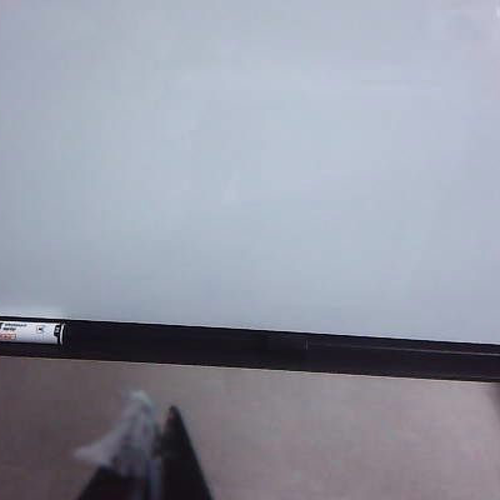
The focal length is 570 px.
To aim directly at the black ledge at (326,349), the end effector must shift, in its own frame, down.
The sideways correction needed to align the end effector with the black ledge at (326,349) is 9.9 cm right.
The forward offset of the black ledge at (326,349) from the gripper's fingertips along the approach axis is 27.8 cm.
